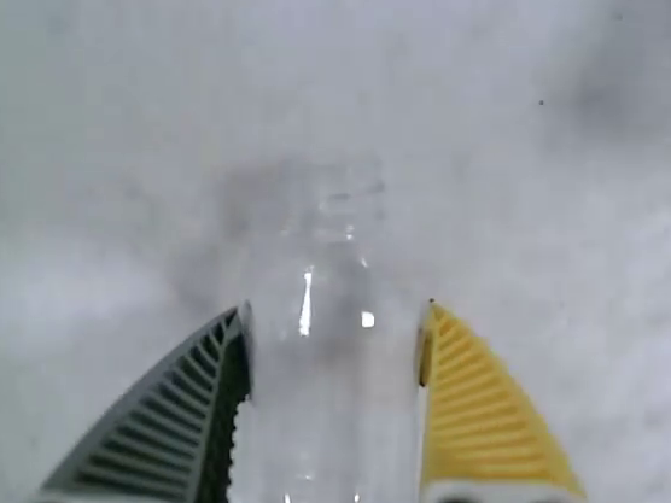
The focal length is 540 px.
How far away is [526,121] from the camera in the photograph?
0.133m

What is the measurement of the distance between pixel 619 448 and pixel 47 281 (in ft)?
0.541

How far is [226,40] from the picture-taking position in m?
0.124

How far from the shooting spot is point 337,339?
145 mm

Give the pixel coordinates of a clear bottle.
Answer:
(328, 373)

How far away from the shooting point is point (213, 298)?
0.144m

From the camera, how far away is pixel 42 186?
13.2cm

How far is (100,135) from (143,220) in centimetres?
2.3

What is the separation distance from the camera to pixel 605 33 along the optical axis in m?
0.127

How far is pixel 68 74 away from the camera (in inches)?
4.91

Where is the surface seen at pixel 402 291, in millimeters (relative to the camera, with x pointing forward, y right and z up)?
(145, 18, -11)

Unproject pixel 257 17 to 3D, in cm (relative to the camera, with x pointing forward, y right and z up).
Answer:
(12.3, -1.8, 5.3)

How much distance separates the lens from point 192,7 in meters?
0.122

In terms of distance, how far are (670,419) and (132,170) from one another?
16.2 cm

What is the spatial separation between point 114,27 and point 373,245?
80 millimetres
